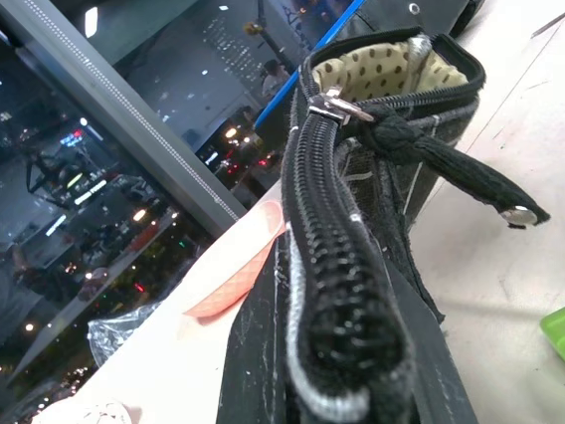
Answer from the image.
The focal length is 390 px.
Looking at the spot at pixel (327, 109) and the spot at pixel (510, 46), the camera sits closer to the spot at pixel (327, 109).
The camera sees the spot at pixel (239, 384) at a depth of 6 cm.
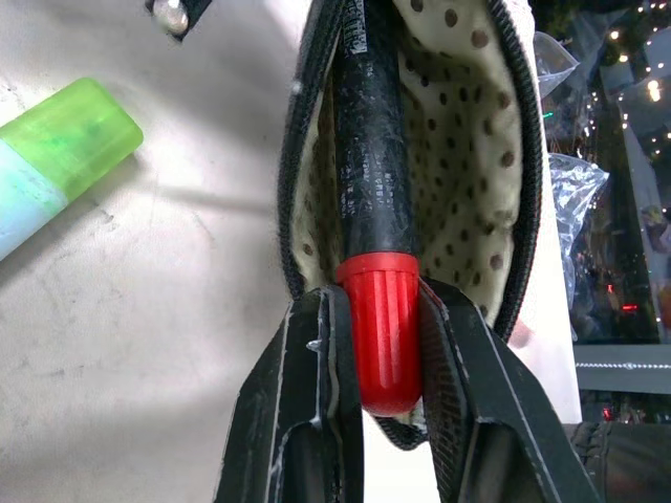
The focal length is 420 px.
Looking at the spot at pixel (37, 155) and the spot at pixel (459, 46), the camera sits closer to the spot at pixel (459, 46).
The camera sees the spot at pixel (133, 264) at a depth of 14 cm.
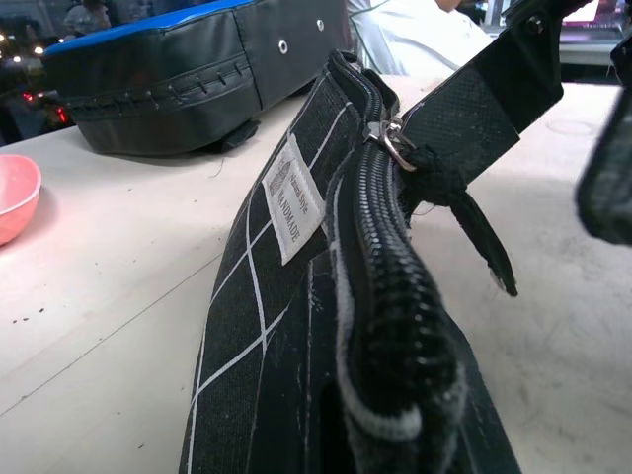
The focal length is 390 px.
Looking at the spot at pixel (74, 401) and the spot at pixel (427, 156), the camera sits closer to the spot at pixel (427, 156).
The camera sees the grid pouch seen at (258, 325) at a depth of 12 cm.
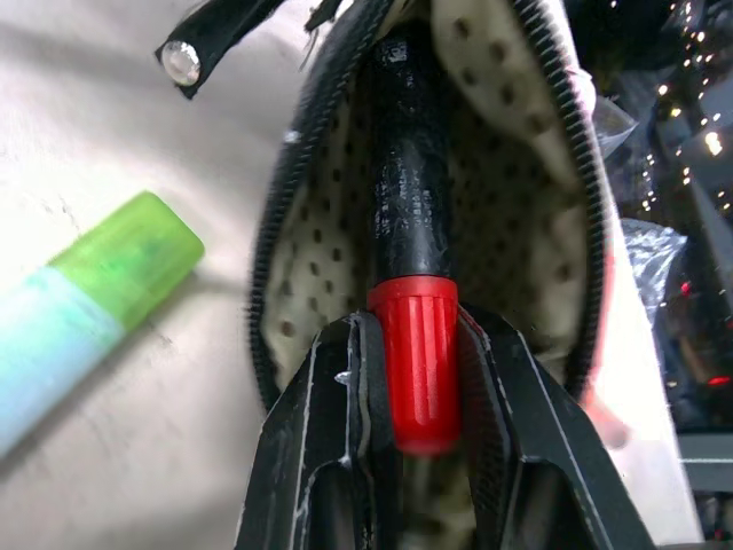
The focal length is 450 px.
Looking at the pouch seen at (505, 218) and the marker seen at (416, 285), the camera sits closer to the marker.
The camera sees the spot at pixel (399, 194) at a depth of 10 cm.
